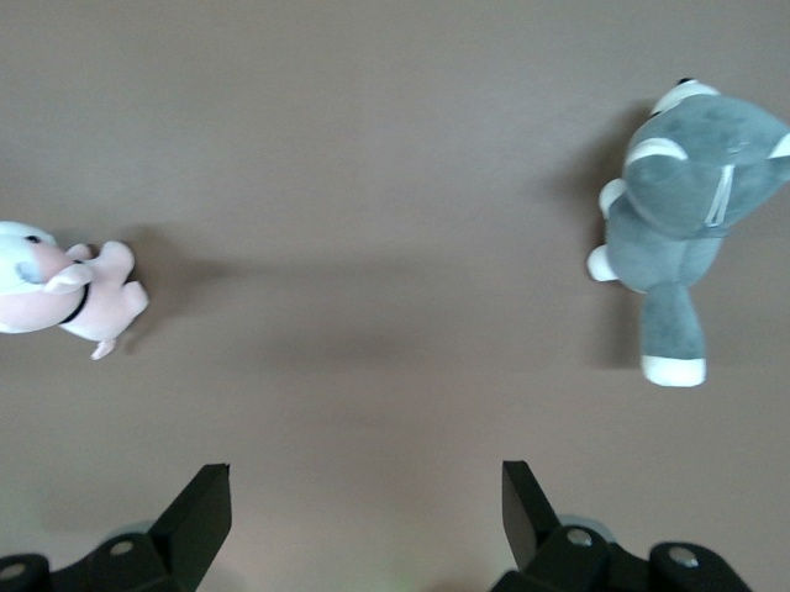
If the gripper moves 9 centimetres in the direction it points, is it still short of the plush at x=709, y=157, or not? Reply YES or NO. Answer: YES
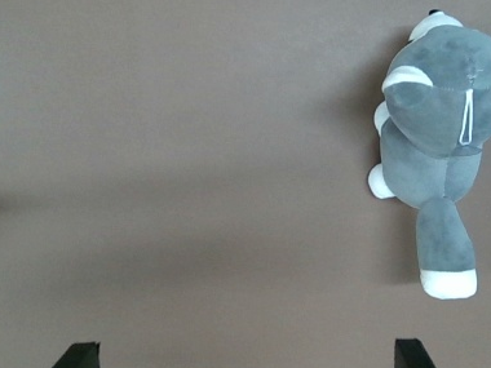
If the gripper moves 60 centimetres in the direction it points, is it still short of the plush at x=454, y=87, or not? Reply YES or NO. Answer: NO
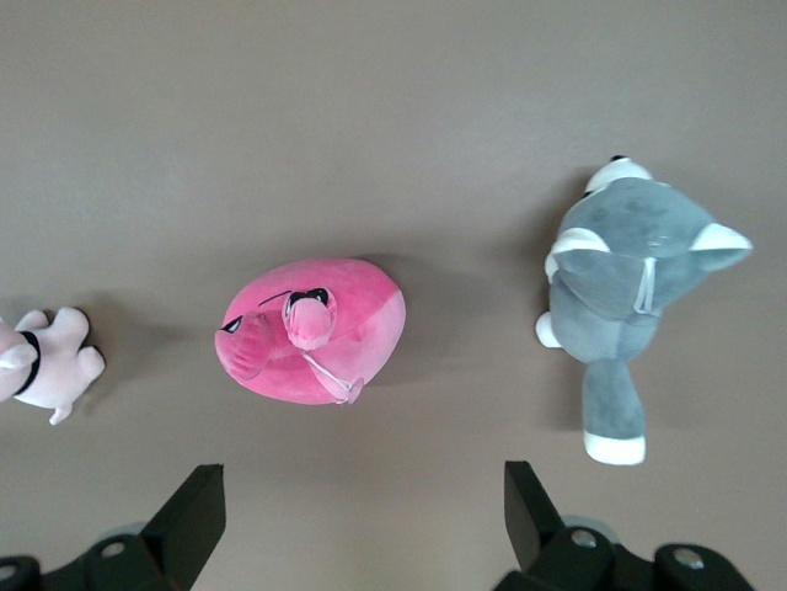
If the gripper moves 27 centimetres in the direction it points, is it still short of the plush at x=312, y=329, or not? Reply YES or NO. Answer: NO
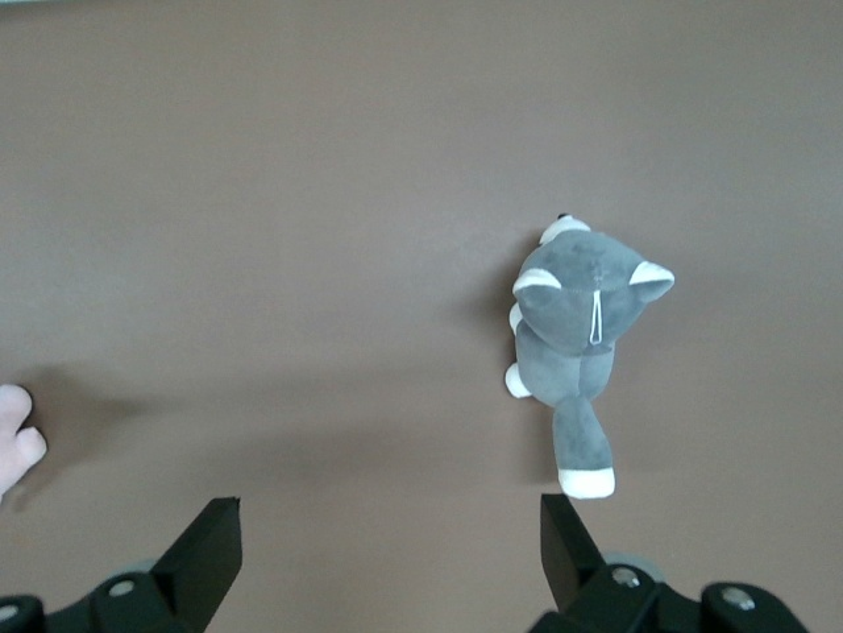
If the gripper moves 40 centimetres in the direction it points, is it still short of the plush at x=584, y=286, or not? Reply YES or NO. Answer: NO
